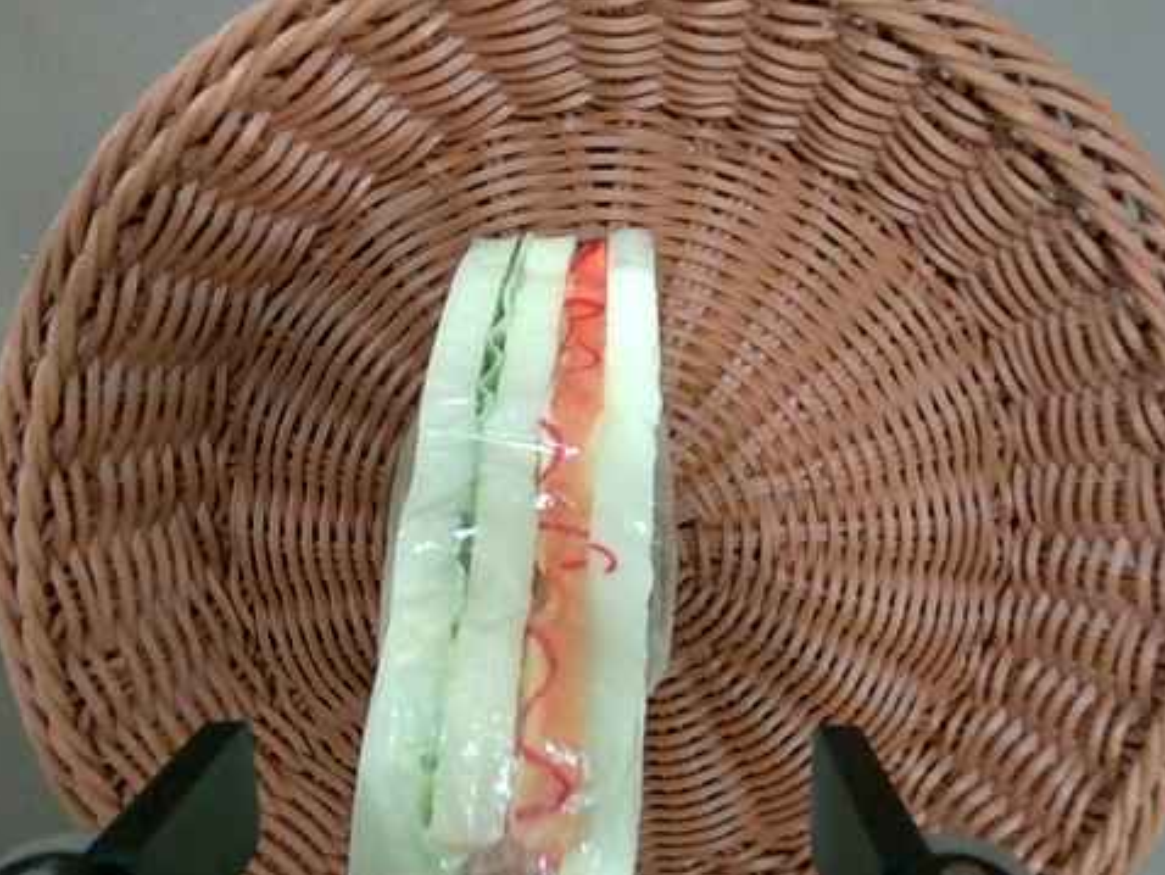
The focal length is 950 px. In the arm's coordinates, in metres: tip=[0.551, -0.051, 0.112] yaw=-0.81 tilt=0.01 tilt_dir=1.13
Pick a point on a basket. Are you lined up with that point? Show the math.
Basket: at (971, 510)
Where the gripper would land: (540, 739)
Offset right in the image ≈ 0.111 m
Offset up in the image ≈ 0.016 m
Image right, in the arm's axes = (cos(yaw), sin(yaw)) = (cos(-0.81), sin(-0.81)) = (0.689, -0.724)
Image up, in the arm's axes = (-sin(yaw), cos(yaw)) = (0.724, 0.689)
Move = offset right × image right + offset up × image up = 0.111 × (0.689, -0.724) + 0.016 × (0.724, 0.689) = (0.088, -0.069) m
New position = tip + move = (0.551, -0.051) + (0.088, -0.069) = (0.639, -0.120) m
Distance to move = √(0.088² + (-0.069)²) = 0.112 m
Lined up (within 0.02 m)? 0.112 ≥ 0.02, so no
